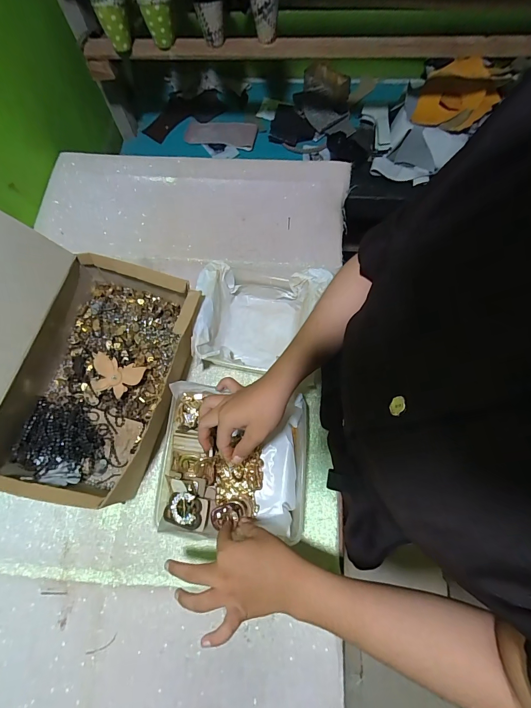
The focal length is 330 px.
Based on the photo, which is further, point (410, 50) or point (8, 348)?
point (410, 50)

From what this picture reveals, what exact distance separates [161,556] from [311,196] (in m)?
0.67

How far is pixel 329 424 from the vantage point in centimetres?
45.2

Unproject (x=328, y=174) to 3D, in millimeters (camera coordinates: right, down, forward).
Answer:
(127, -362, 664)

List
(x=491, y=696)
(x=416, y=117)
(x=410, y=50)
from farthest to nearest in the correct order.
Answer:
(x=416, y=117), (x=410, y=50), (x=491, y=696)

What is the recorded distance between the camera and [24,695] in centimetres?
42.9

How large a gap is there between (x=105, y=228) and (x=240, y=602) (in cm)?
63.7

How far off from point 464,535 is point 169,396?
0.38 metres

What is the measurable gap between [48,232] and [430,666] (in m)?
0.81

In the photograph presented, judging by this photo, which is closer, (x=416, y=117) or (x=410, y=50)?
(x=410, y=50)

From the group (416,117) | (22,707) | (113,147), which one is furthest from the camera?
(113,147)

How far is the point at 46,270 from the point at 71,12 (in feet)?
1.73

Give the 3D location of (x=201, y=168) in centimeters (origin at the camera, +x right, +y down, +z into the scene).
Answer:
(-13.0, -37.7, 66.5)

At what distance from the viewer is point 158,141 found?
858 millimetres

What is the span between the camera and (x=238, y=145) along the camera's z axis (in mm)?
846

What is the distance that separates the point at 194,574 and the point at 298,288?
0.41m

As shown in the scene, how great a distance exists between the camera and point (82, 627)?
0.45 metres

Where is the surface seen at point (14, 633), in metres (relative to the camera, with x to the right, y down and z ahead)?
(-0.338, 0.376, 0.449)

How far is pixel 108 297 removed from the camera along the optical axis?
0.56 metres

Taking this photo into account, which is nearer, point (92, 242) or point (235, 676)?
point (235, 676)

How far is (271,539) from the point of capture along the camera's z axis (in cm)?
37.0

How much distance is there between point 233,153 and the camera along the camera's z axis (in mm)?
852

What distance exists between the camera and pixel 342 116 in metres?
0.85
